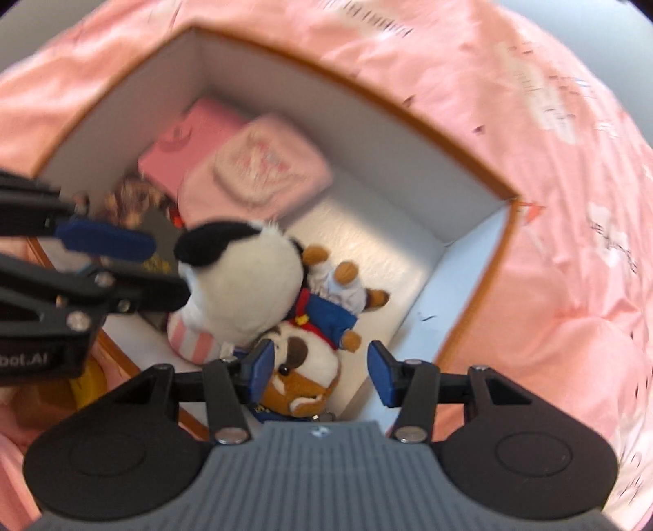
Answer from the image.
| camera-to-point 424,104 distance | 339 millimeters. |
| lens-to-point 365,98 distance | 192 millimeters. |
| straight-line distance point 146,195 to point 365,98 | 212 millimeters. |
